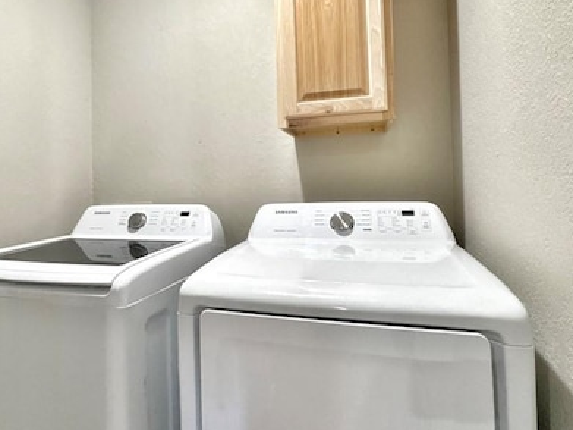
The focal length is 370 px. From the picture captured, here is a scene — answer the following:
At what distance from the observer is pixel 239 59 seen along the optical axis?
62.6 inches

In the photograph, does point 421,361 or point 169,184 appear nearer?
point 421,361

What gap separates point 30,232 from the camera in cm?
137

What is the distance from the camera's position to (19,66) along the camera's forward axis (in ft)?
4.23

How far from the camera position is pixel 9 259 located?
3.26ft

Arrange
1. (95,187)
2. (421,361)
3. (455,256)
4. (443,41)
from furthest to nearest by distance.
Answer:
(95,187) → (443,41) → (455,256) → (421,361)

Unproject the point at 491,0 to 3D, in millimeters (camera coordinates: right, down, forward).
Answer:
(519, -560, 1002)

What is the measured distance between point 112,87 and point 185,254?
111cm

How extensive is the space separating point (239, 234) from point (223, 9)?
1023 millimetres

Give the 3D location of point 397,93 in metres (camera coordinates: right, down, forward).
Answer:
(0.43, -0.49, 1.52)

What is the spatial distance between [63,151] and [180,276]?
0.97 metres

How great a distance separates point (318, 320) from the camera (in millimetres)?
743

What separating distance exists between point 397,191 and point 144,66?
1.29m

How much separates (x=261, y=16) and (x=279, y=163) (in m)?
0.65

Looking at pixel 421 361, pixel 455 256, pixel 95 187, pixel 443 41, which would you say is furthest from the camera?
pixel 95 187

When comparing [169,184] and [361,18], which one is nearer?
[361,18]

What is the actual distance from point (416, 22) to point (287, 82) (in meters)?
0.61

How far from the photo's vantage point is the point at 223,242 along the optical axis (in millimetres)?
1513

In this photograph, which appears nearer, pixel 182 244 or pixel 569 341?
pixel 569 341

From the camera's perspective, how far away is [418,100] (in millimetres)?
1514

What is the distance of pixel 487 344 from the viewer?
2.28 feet

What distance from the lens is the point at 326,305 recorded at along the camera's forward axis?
74 centimetres

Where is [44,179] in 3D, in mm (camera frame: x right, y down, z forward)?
(-1043, -151, 1438)
